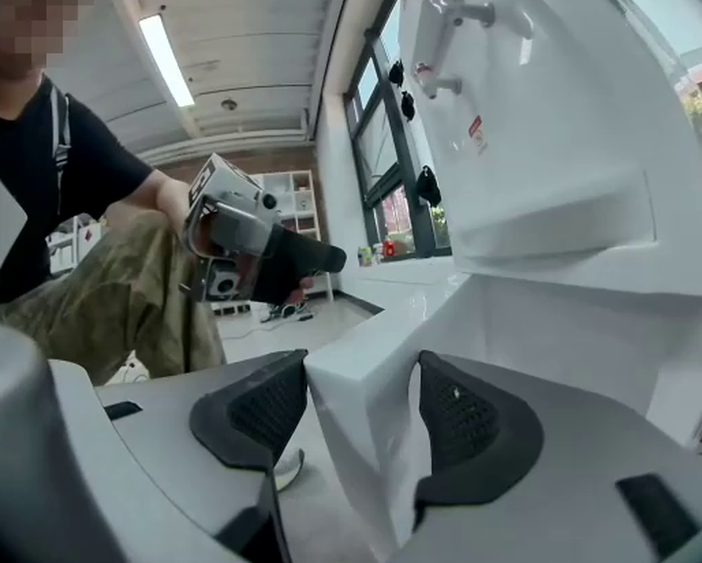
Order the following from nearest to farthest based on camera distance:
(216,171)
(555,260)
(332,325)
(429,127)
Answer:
(555,260) < (216,171) < (429,127) < (332,325)

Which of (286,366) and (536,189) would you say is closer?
(286,366)

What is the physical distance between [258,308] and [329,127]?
2317mm

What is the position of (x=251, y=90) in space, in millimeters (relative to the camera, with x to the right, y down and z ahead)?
(-1383, -2489, 1949)

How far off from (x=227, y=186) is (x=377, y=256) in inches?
66.56

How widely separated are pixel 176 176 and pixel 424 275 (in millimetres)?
3952

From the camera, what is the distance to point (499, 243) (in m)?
0.14

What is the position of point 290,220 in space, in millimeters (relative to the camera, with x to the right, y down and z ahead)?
(-893, -870, 2864)

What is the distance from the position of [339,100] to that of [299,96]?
71.0 cm

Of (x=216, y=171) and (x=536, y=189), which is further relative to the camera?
(x=216, y=171)

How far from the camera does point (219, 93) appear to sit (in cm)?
183.4

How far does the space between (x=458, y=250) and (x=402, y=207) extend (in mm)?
1435

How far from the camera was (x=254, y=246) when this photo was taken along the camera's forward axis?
13.3 cm

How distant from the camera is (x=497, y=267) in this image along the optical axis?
0.555 feet

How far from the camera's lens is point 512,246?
0.425 ft

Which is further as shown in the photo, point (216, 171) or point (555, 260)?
point (216, 171)

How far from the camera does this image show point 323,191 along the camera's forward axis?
9.623ft

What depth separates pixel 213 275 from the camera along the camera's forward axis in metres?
0.19

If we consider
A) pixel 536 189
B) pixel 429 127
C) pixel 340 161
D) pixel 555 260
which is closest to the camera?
pixel 555 260

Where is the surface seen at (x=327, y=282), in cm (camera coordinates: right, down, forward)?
(-32.5, 1.3, 281.6)

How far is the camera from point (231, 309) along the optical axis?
274.1 centimetres

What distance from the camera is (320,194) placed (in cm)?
299.1

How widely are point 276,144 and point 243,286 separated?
3547mm
